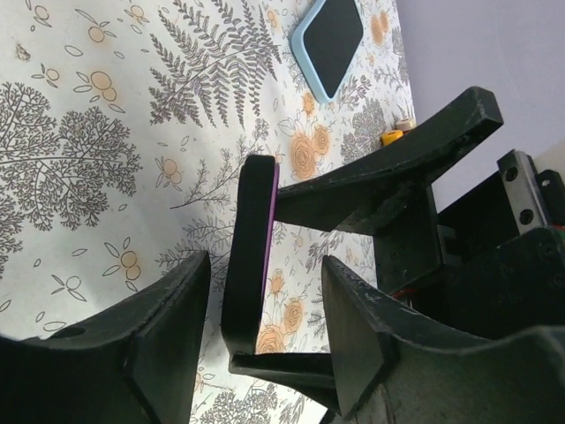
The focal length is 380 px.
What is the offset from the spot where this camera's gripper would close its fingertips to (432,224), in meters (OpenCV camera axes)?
(0.078, -0.014, 0.032)

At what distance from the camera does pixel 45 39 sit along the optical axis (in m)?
0.174

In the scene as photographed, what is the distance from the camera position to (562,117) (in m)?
0.566

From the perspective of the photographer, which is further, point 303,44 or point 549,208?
point 303,44

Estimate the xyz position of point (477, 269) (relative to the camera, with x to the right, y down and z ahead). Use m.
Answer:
(0.076, 0.023, 0.150)

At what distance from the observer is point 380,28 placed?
0.532 meters

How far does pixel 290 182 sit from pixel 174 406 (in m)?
0.257

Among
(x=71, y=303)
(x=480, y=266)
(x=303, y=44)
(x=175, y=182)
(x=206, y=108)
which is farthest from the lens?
(x=303, y=44)

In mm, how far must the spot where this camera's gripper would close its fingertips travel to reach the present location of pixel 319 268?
223

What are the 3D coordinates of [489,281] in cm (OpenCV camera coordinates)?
(7.8, 2.6, 14.4)

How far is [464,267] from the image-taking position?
0.156 m

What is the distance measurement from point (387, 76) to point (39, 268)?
0.512 metres

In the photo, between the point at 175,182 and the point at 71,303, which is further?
the point at 175,182

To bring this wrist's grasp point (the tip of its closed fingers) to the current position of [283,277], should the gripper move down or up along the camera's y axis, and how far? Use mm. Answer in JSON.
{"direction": "down", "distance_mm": 35}

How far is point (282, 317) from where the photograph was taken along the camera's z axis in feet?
1.035

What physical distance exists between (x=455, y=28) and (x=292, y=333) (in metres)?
0.536

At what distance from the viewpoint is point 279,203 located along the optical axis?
0.194m

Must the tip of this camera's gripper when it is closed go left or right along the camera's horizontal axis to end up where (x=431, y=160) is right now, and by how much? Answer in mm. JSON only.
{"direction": "right", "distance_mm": 71}

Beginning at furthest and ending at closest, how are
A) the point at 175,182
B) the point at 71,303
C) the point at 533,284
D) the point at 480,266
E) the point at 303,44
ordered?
1. the point at 303,44
2. the point at 175,182
3. the point at 71,303
4. the point at 480,266
5. the point at 533,284

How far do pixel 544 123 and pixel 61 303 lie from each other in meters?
0.666

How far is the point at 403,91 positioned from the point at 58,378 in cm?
63.0

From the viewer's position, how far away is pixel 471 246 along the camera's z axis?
17.4 cm

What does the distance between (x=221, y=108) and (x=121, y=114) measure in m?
0.080

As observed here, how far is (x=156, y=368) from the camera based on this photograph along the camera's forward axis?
0.252 ft

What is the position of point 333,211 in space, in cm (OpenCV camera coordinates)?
(2.6, 0.0, 20.1)

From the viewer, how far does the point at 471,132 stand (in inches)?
6.07

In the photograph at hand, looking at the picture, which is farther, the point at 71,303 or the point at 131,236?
the point at 131,236
